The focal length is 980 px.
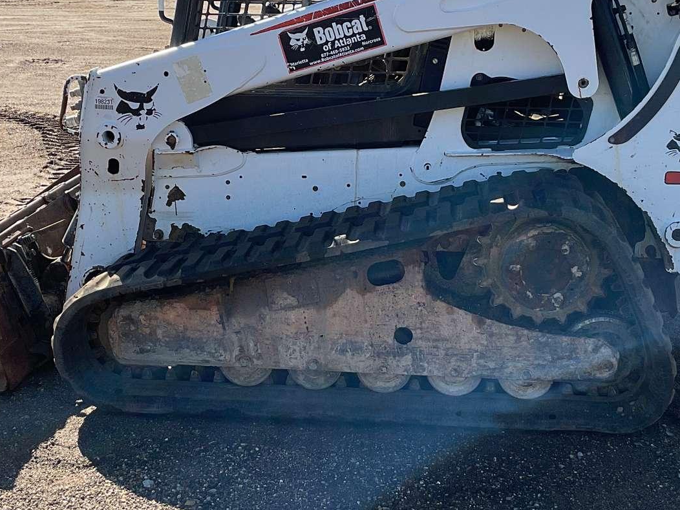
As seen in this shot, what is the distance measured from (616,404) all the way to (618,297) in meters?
0.46

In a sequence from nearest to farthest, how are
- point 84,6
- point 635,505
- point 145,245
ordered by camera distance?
point 635,505 < point 145,245 < point 84,6

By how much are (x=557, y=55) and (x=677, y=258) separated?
1.01 meters

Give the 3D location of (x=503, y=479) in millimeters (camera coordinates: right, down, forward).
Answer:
(633, 864, 3883)

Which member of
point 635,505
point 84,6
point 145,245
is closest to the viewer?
point 635,505

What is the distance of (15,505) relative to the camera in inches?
148

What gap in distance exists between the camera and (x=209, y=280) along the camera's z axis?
4.08 m

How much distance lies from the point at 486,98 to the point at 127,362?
192cm

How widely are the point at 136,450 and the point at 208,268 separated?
32.3 inches

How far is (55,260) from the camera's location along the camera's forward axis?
16.5ft

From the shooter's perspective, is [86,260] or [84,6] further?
[84,6]

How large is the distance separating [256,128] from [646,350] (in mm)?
1872

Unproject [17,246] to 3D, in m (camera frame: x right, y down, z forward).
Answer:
(-1.55, -0.04, 4.76)

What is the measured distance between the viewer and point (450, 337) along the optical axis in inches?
161

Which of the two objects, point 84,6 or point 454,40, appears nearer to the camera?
point 454,40

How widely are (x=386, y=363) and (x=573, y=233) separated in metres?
0.94

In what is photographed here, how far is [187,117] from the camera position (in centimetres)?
428

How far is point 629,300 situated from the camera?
3.98 meters

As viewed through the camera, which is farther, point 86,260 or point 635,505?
point 86,260

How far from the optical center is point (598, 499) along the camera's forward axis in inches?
148

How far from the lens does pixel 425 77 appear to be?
4.25m

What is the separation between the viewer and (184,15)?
176 inches

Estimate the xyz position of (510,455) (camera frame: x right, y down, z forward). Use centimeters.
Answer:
(69, 81, 405)
